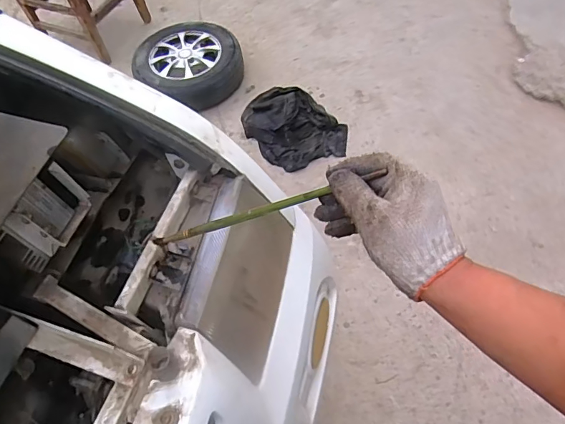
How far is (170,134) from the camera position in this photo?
0.634 metres

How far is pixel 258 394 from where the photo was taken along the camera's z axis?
1.950ft

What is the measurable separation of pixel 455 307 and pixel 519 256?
128.9cm

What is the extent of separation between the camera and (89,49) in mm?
2182

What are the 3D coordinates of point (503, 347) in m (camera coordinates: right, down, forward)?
(0.168, 0.103, 0.341)

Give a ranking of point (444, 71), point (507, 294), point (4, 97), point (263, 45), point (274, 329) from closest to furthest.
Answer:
1. point (507, 294)
2. point (274, 329)
3. point (4, 97)
4. point (444, 71)
5. point (263, 45)

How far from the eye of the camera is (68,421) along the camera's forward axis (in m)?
0.610

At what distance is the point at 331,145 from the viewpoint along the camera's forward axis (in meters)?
1.794

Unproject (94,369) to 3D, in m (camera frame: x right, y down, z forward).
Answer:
(-0.216, 0.181, 0.515)

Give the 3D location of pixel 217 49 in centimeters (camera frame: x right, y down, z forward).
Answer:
(-30.3, -75.3, 207.6)

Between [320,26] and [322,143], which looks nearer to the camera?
[322,143]

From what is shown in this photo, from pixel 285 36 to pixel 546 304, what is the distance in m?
2.236

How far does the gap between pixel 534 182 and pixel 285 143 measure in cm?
94.4

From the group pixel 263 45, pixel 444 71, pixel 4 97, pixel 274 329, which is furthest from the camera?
pixel 263 45

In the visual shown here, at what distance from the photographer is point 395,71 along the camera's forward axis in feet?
6.794

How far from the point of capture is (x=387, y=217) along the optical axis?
35.2 centimetres

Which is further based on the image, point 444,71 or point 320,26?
point 320,26

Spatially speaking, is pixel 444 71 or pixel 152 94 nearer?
pixel 152 94

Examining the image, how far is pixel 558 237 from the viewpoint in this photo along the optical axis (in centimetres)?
151.6

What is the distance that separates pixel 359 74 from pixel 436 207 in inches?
72.81

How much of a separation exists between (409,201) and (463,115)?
172.5 centimetres

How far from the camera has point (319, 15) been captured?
2429 millimetres

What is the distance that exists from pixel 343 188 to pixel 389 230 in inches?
2.31
